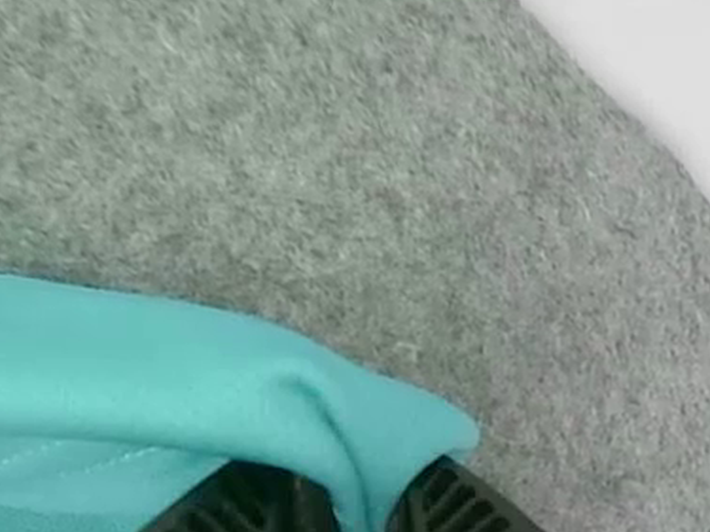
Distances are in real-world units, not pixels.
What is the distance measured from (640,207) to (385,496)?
250 mm

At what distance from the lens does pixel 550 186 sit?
319mm

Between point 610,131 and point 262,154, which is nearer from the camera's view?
point 262,154

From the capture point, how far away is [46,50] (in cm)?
24.5

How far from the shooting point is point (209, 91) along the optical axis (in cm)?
26.5

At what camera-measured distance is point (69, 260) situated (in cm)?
23.6

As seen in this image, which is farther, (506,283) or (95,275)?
(506,283)

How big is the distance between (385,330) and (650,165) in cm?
14.3

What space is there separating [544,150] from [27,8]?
0.589 ft

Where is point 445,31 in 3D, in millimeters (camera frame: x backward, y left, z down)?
(-310, -33, -84)

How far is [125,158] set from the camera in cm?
24.8

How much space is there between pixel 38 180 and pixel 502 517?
0.573ft

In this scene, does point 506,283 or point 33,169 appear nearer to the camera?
point 33,169

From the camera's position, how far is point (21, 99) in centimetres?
24.0

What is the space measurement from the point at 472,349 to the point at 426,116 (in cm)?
8.2

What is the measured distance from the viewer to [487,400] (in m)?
0.287

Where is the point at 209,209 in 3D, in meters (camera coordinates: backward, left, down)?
(-0.257, 0.043, -0.017)

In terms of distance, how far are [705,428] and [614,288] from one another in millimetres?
68

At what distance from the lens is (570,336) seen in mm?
308

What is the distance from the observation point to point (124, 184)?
9.71 inches

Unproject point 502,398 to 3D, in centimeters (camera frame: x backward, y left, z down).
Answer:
(-29.0, -5.0, 4.5)
